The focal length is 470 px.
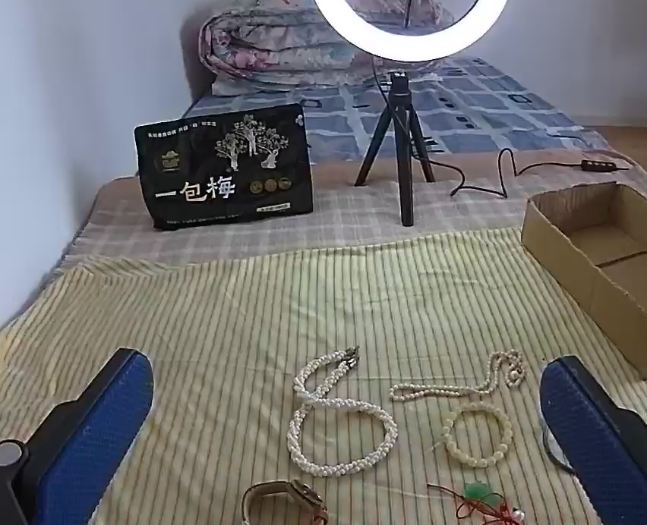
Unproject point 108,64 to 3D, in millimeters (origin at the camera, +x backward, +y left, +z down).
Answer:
(-741, 402, -356)

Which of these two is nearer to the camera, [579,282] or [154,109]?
[579,282]

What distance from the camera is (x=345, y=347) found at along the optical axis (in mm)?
435

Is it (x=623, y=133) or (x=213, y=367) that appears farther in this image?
(x=623, y=133)

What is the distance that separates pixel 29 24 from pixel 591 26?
80.28 inches

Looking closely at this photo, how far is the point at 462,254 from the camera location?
541mm

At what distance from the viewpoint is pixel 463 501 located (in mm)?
299

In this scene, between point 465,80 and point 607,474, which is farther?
point 465,80

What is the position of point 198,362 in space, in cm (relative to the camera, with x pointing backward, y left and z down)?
(-42.7, 11.8, 9.6)

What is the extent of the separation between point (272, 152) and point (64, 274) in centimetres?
32.2

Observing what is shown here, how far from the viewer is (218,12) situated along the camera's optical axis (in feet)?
3.772

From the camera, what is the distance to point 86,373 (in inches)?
16.16

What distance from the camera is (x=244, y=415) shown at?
376mm

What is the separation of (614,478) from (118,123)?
2.968 ft

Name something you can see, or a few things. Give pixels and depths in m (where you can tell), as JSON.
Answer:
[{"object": "thin bead necklace", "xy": [461, 386]}, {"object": "green pendant", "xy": [481, 507], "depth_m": 0.291}, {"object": "brown watch", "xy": [282, 517], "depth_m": 0.302}, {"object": "bead bracelet", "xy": [478, 433]}, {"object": "tripod", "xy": [402, 111], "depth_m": 0.605}, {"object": "thick pearl necklace", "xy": [332, 419]}]

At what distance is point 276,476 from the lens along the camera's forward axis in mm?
330

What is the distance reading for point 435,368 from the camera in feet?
1.324

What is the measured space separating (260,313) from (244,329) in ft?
0.092
